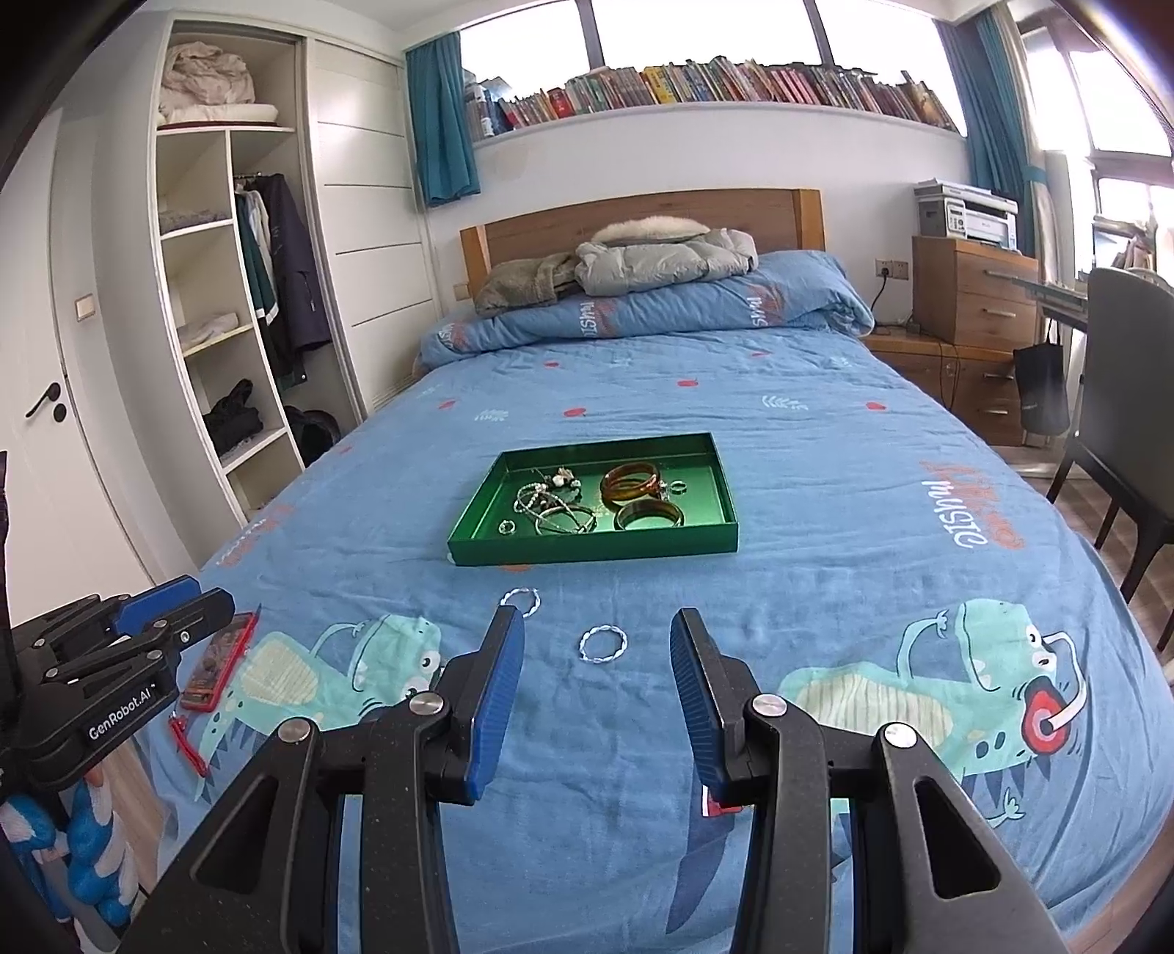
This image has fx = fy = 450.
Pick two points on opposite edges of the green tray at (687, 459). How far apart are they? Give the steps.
Physical size: about 31.1 cm
Edge pixels: (465, 509), (728, 492)
Apparent size = sqrt((728 - 465)^2 + (509 - 492)^2) = 264 px
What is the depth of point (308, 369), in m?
1.467
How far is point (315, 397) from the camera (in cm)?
153.0
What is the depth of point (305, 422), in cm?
142.2
